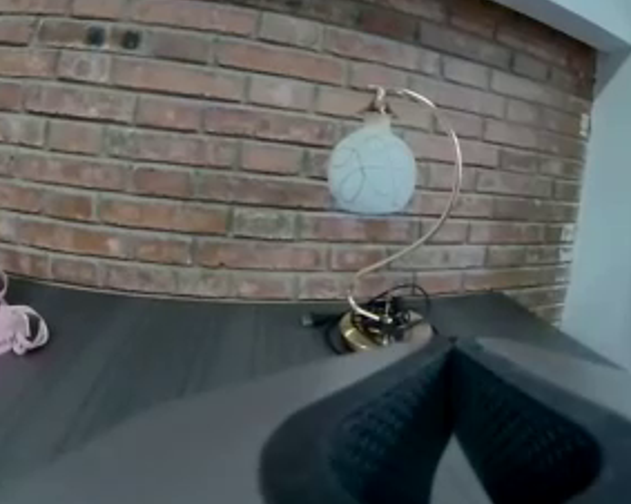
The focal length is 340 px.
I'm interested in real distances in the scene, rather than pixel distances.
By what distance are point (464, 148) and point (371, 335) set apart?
42.4cm

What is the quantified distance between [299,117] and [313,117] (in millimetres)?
24

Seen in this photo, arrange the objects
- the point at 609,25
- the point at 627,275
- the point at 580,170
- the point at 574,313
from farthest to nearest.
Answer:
the point at 574,313 > the point at 580,170 > the point at 627,275 > the point at 609,25

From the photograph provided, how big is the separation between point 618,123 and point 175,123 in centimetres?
96.9

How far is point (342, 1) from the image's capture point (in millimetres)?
532

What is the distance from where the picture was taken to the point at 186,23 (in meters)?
0.534

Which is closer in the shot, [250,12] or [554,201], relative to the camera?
[250,12]

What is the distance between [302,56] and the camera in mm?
562

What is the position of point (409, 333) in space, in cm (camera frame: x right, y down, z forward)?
(13.9, 13.1, 52.3)

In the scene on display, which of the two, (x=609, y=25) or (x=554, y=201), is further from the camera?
(x=554, y=201)

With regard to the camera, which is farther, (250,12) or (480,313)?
(480,313)

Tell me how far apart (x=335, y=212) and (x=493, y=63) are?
1.557 ft

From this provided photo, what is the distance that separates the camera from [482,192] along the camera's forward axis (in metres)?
0.665

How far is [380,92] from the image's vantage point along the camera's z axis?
1.497ft

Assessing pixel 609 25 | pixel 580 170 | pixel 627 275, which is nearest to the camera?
pixel 609 25

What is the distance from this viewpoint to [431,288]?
715 millimetres

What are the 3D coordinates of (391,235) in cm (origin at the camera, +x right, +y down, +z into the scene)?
(14.8, -3.1, 67.2)

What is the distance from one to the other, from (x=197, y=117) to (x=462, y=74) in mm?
521

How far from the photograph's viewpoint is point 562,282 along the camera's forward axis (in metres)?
0.761

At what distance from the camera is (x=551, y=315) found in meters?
0.787

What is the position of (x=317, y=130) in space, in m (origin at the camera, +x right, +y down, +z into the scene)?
(-0.004, -0.217, 0.603)

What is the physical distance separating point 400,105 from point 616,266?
0.655 m

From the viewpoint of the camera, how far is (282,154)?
611 millimetres
